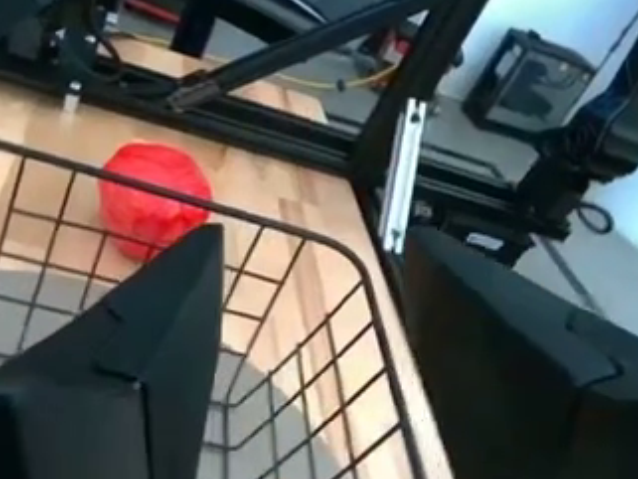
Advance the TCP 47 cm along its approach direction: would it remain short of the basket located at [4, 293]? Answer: no
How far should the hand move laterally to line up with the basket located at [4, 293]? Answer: left 17 cm
